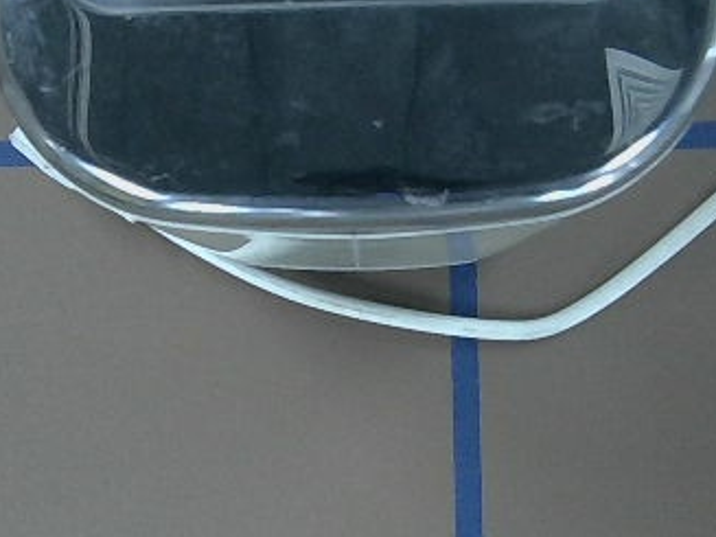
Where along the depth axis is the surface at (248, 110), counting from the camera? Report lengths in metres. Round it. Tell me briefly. About 0.20 metres from the camera.
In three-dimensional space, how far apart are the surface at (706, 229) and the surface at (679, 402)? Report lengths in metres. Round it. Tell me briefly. About 0.06 metres, straight-line.
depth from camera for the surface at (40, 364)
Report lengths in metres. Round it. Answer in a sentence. The depth is 0.38 metres.
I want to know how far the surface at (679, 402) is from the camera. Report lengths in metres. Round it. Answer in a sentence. That's 0.38 metres.
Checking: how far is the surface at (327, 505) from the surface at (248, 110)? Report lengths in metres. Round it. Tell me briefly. Close to 0.21 metres.
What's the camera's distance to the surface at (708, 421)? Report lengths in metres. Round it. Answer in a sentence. It's roughly 0.38 metres from the lens.
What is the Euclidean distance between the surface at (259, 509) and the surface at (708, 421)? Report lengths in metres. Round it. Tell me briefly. About 0.17 metres apart.
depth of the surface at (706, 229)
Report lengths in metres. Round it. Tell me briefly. Maybe 0.38 metres.
